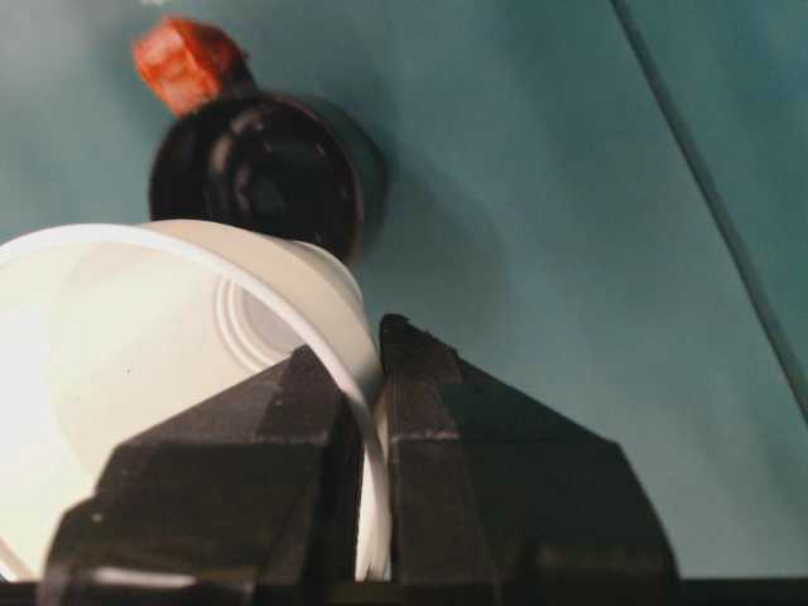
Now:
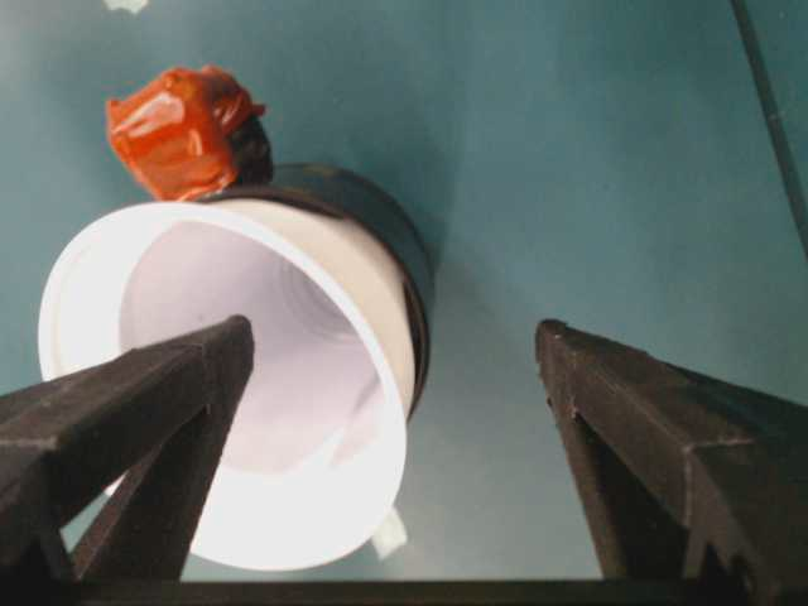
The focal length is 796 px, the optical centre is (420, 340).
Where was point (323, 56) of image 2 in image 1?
[290, 17]
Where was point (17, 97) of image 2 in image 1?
[82, 75]
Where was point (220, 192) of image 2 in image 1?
[213, 99]
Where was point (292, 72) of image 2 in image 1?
[269, 32]
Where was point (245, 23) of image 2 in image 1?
[233, 0]
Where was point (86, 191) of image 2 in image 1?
[134, 137]
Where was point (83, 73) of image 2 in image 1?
[126, 51]
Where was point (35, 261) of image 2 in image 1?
[102, 195]
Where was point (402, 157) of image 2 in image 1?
[354, 84]
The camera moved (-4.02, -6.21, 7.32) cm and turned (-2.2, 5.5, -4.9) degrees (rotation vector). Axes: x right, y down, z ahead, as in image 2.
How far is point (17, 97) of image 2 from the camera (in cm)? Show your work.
In image 1: (82, 75)
Lens distortion: small
With the camera's turn undone = (82, 75) rotated by (2.2, -5.5, 4.9) degrees = (9, -6)
Disparity in y = -6 - 97 = -103 px
Pixels from centre = -6 - 340 = -346 px
Depth = (focal length * move down - pixels from centre * move ahead) / disparity = (796 * (-6.21) - (-346) * 7.32) / (-103) = (-4943.16 - (-2532.72)) / (-103) = -2410.44 / (-103) = 23.4 cm
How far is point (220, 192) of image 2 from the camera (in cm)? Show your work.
In image 1: (213, 99)
Lens distortion: small
With the camera's turn undone = (213, 99) rotated by (2.2, -5.5, 4.9) degrees = (150, 37)
Disparity in y = 37 - 192 = -155 px
Pixels from centre = 37 - 340 = -303 px
Depth = (focal length * move down - pixels from centre * move ahead) / disparity = (796 * (-6.21) - (-303) * 7.32) / (-155) = (-4943.16 - (-2217.96)) / (-155) = -2725.2 / (-155) = 17.6 cm
